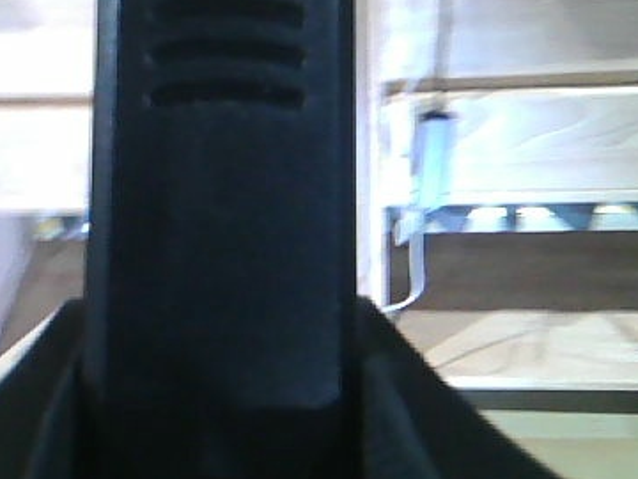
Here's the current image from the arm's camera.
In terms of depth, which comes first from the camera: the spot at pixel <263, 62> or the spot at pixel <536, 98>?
the spot at pixel <263, 62>
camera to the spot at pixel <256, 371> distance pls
approx. 10.5 cm
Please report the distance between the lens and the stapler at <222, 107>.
approx. 10.9 cm
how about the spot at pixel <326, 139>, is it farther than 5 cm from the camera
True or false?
true
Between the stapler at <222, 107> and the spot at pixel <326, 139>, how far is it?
approx. 1.4 cm
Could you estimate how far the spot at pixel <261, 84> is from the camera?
approx. 11.0 cm
